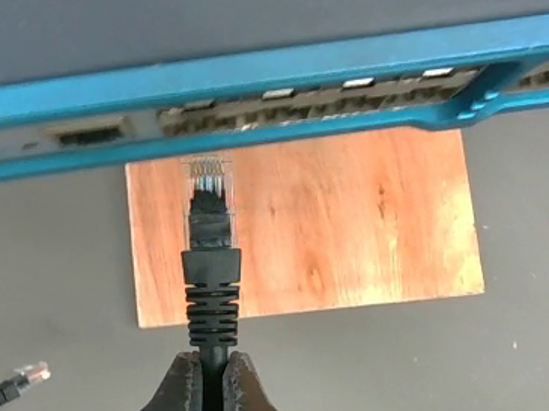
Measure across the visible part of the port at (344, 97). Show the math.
Physical size ≈ 5.8 cm
Edge pixels: (160, 123), (470, 80)
Size in pixels = √((470 − 160)² + (123 − 80)²) = 313 px
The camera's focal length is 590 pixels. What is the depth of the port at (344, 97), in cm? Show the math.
Depth = focal length × physical size ÷ size in pixels = 590 × 5.8 ÷ 313 = 10.9 cm
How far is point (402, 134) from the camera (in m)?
0.385
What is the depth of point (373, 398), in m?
0.378
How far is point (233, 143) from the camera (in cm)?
12.6
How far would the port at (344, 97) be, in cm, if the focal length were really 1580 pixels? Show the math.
Depth = focal length × physical size ÷ size in pixels = 1580 × 5.8 ÷ 313 = 29.3 cm
